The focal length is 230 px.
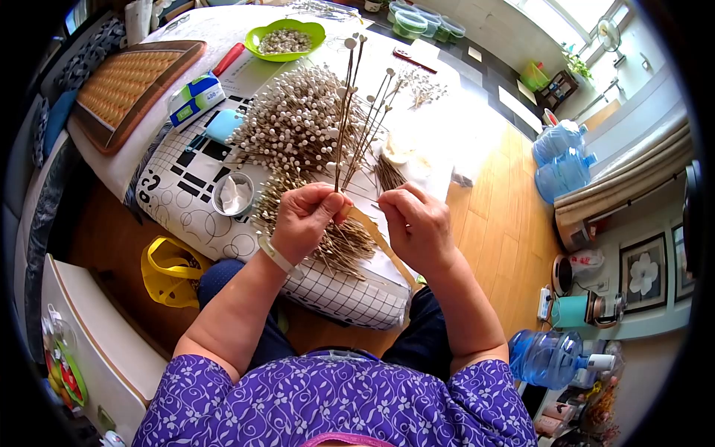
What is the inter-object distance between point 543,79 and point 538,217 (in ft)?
5.840

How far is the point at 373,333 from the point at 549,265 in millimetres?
1192

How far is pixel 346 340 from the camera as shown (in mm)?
734

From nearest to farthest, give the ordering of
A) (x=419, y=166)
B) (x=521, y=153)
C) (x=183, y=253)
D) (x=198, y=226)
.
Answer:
(x=198, y=226) < (x=419, y=166) < (x=183, y=253) < (x=521, y=153)

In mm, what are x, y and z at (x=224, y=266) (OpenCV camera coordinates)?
(-206, 74, 320)

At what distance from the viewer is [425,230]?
0.761 ft

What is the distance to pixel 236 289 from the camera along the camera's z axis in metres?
0.250

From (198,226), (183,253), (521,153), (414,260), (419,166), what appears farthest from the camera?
(521,153)

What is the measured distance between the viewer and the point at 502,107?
4.390 ft

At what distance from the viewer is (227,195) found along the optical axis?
37.5 cm

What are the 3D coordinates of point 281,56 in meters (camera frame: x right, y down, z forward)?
(-0.201, -0.462, 0.497)

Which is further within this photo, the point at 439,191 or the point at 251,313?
the point at 439,191

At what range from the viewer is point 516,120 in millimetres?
1345

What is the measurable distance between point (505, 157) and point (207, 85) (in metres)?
1.472

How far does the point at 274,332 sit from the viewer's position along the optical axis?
34.7 centimetres

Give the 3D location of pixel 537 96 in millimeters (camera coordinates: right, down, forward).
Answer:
(2196, -1474, 1734)

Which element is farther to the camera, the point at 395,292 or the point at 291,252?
the point at 395,292

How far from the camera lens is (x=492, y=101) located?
1328 mm

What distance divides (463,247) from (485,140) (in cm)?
66.7

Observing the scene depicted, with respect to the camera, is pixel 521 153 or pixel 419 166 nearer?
pixel 419 166

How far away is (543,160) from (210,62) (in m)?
1.860

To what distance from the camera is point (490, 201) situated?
39.84 inches

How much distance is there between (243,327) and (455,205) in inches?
37.22
